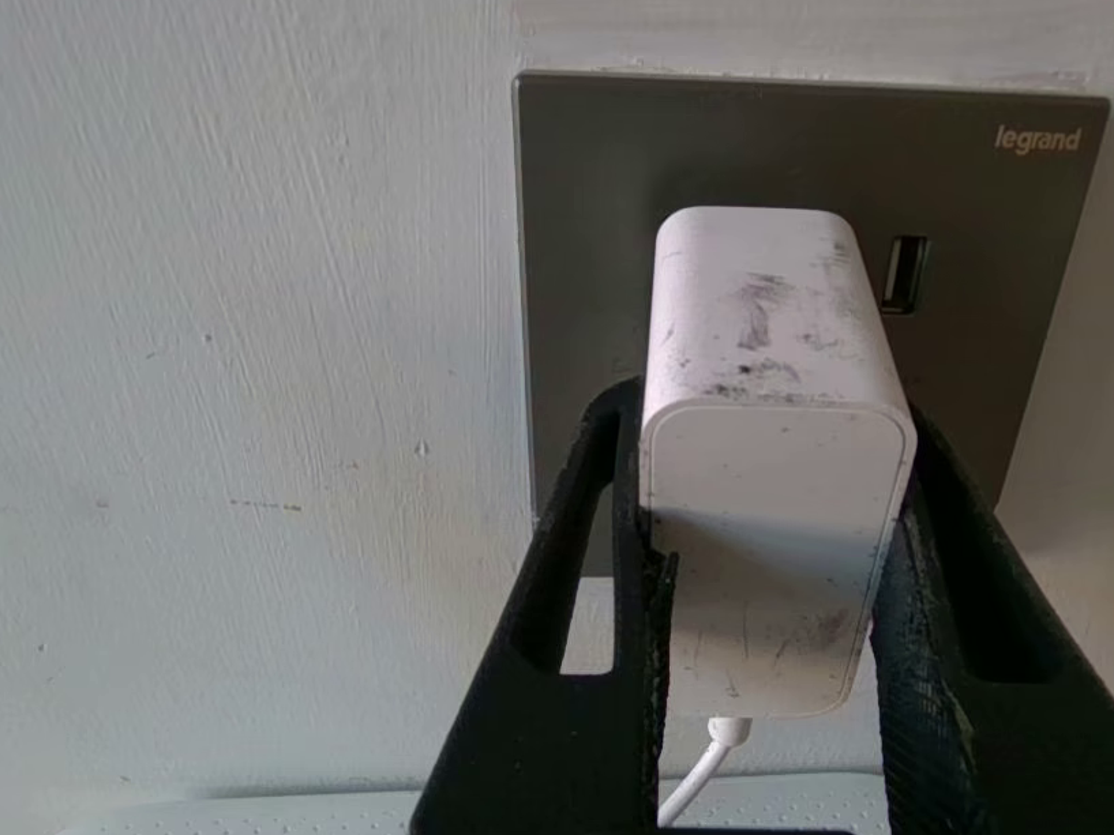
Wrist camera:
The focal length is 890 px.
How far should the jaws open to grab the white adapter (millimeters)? Around 29 millimeters.
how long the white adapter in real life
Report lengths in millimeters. Around 70 millimeters.
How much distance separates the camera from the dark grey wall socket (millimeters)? Around 130 millimeters.
